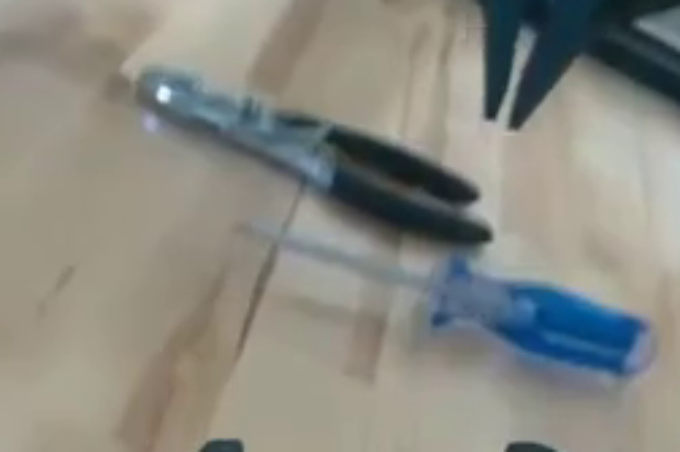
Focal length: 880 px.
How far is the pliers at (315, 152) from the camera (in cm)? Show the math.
True size ≈ 15.4 cm
Endpoints: (138, 76), (489, 226)
Size in pixels = sqrt((489 - 138)^2 + (226 - 76)^2) = 382 px
Depth = focal length * true size / size in pixels = 880 * 15.4 / 382 = 35.5 cm
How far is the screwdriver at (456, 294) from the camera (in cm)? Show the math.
True size ≈ 15.4 cm
Endpoints: (263, 239), (654, 351)
Size in pixels = sqrt((654 - 263)^2 + (351 - 239)^2) = 407 px
Depth = focal length * true size / size in pixels = 880 * 15.4 / 407 = 33.3 cm
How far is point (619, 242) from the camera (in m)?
0.430
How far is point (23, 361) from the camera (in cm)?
22.7
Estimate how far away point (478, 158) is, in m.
0.430
